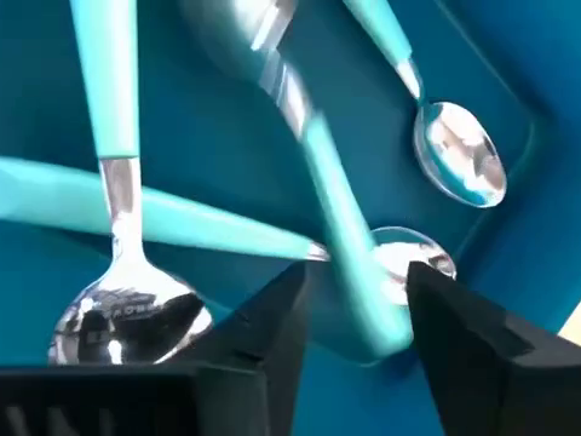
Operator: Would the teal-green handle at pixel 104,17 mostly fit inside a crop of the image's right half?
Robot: no
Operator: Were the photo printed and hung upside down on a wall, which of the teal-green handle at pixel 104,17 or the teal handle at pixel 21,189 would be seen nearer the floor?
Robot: the teal-green handle
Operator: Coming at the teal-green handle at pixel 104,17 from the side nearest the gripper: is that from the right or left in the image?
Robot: right
